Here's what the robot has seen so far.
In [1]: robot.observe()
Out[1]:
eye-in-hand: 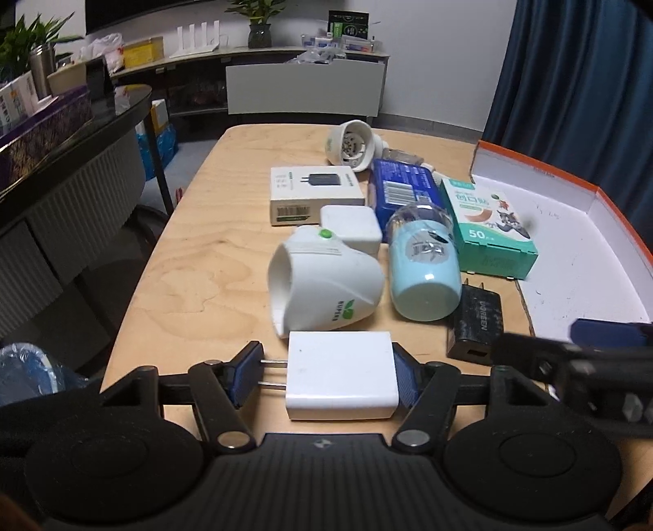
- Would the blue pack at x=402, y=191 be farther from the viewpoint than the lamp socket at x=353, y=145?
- No.
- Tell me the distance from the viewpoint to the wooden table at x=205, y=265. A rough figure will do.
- 20 cm.
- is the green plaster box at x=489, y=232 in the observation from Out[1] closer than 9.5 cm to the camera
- No.
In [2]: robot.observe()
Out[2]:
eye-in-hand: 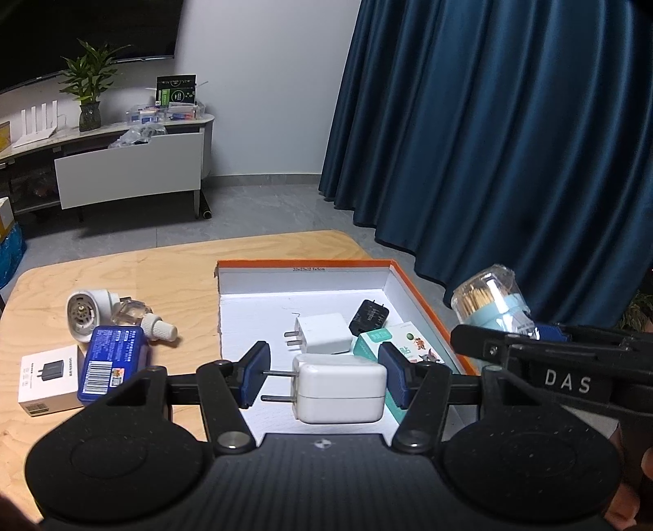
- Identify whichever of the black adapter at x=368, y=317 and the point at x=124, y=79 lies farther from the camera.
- The point at x=124, y=79.
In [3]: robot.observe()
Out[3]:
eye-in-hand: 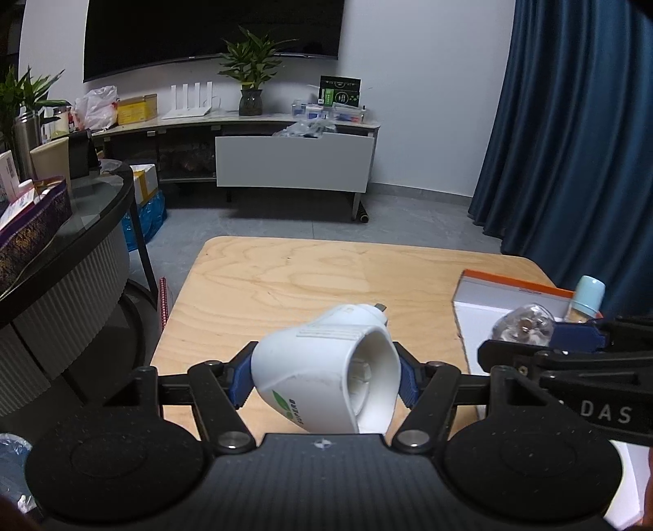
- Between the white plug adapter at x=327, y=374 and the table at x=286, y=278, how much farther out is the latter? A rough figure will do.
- 27 cm.
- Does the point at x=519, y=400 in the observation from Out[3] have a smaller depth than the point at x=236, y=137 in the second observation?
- Yes.
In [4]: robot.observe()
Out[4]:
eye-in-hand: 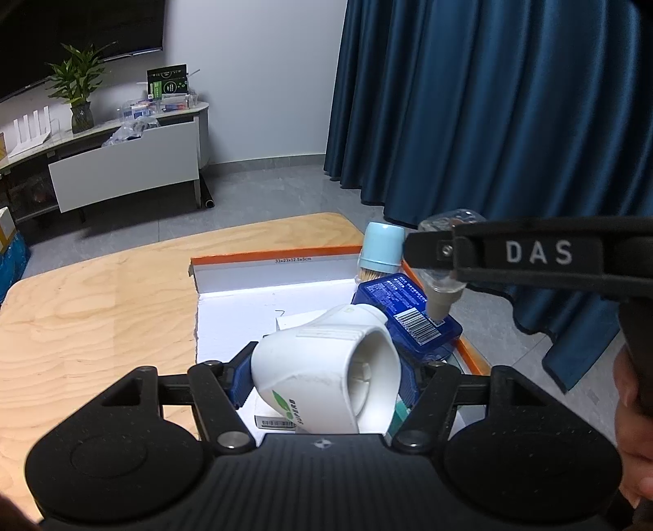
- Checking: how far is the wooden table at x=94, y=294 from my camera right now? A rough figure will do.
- 29 cm.
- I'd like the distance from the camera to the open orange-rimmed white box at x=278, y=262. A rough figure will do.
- 32 cm.
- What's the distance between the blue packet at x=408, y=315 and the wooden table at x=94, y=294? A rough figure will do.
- 34 cm.
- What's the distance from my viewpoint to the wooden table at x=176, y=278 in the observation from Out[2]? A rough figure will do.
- 35 cm.
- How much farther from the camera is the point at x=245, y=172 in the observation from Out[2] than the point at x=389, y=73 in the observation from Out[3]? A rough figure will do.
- 36 cm.
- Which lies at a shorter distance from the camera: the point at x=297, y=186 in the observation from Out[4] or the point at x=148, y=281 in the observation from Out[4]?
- The point at x=148, y=281 in the observation from Out[4].
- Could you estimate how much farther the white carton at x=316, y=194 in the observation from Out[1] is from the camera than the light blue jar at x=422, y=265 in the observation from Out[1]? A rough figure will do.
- 6 cm.
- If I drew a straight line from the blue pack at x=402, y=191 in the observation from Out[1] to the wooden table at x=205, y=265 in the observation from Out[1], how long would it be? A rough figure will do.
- 16 cm.
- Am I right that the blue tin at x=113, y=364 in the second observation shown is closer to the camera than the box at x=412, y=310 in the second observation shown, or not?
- Yes.
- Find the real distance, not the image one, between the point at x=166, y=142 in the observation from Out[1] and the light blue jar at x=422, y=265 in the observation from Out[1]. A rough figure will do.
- 123 cm.
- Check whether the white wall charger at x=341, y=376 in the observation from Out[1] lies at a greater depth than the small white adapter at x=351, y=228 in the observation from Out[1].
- No.
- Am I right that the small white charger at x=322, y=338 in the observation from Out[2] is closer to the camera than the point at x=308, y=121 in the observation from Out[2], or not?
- Yes.
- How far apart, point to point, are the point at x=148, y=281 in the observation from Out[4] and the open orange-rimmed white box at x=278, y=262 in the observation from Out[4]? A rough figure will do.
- 16 cm.
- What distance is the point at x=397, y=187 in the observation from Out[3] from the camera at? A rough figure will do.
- 162 cm.
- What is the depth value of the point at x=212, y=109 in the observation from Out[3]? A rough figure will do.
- 122 cm.
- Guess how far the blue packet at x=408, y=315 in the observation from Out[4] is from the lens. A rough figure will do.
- 22 cm.
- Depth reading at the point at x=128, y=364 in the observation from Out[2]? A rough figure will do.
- 21 cm.
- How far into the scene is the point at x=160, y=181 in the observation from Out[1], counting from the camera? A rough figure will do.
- 64 cm.
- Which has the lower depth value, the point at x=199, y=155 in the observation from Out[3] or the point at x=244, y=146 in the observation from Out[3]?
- The point at x=244, y=146 in the observation from Out[3].
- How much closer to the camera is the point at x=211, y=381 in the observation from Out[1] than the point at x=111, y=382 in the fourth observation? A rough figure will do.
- 12 cm.
